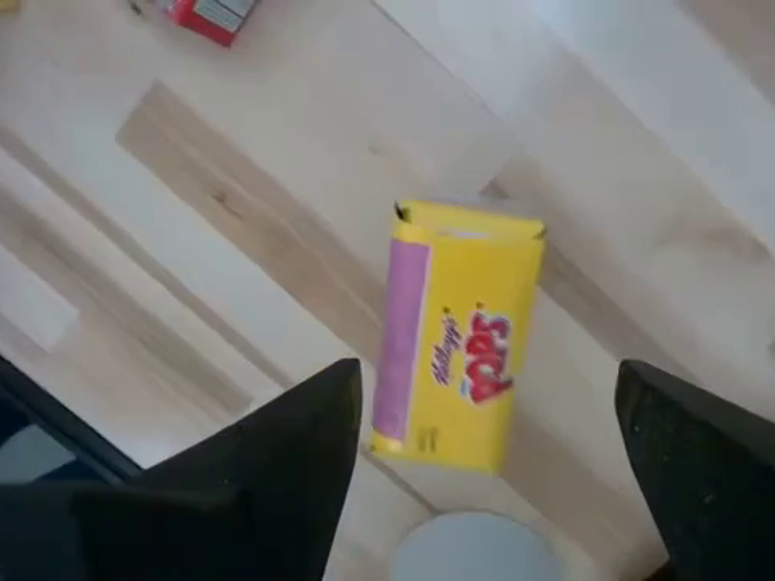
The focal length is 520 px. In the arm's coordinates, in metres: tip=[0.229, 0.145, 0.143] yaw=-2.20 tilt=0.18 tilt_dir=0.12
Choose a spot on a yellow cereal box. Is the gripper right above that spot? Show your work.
Yellow cereal box: at (464, 249)
Going straight down, the gripper lands at: (496, 349)
Error right in the picture ≈ -0.007 m
Error up in the picture ≈ 0.026 m
Picture right, in the arm's axes = (cos(yaw), sin(yaw)) = (cos(-2.20), sin(-2.20)) = (-0.589, -0.808)
Picture up, in the arm's axes = (-sin(yaw), cos(yaw)) = (0.808, -0.589)
Move = error right × picture right + error up × picture up = -0.007 × (-0.589, -0.808) + 0.026 × (0.808, -0.589) = (0.025, -0.010) m
Target = tip + move = (0.229, 0.145) + (0.025, -0.010) = (0.254, 0.135) m
Length of the move = √(0.025² + (-0.010)²) = 0.027 m
Lined up (within 0.02 m)? 0.027 ≥ 0.02, so no
